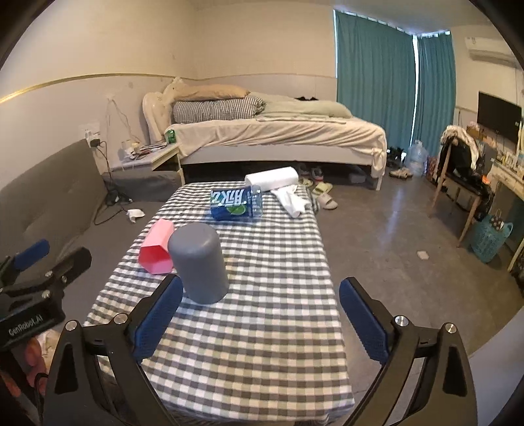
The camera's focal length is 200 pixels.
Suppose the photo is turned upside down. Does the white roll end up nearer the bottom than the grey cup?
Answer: yes
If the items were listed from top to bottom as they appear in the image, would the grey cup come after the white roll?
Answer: yes
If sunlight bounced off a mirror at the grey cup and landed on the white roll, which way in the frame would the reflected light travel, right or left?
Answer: right
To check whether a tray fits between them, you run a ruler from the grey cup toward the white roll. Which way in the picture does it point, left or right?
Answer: right
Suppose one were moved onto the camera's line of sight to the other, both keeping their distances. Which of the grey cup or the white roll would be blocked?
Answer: the white roll
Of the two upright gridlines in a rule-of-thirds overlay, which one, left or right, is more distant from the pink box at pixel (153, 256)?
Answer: right
